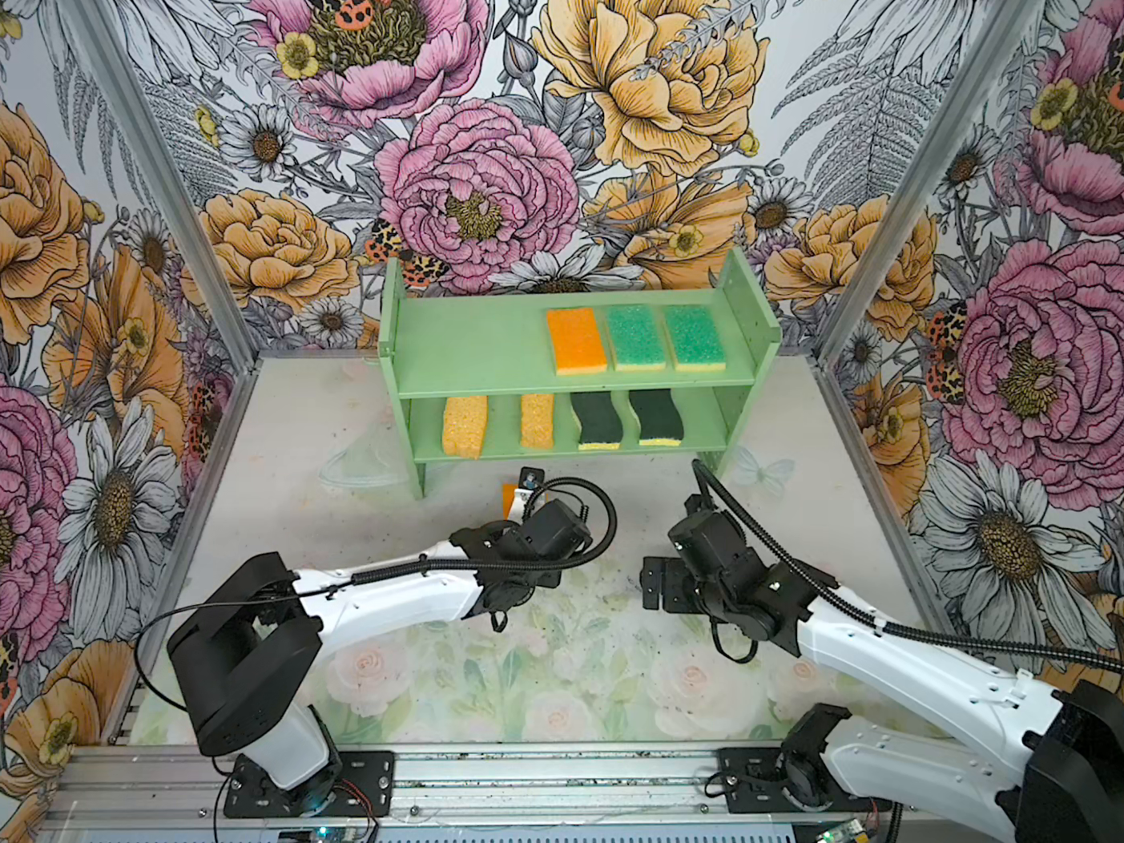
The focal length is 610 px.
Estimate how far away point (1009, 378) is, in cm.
83.0
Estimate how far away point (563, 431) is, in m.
0.960
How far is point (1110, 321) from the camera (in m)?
0.691
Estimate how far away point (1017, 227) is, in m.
0.820
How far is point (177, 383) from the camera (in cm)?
104.1
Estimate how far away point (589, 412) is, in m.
0.955
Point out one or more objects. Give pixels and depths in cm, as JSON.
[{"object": "orange scrub sponge top", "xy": [578, 348], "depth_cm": 84.2}, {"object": "aluminium front rail", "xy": [475, 783], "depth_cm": 76.5}]
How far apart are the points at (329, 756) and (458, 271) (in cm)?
80.7
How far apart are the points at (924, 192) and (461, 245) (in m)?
0.769
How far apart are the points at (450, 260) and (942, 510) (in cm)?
91.6
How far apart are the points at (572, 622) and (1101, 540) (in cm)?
64.1
